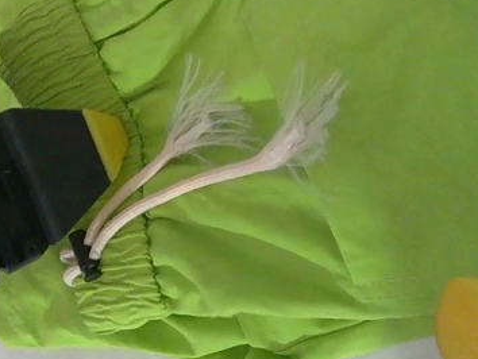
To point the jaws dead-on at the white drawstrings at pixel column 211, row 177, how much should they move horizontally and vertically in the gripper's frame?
1.8 centimeters to the right, 4.5 centimeters down.
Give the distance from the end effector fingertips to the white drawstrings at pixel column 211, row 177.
12.1 centimeters.
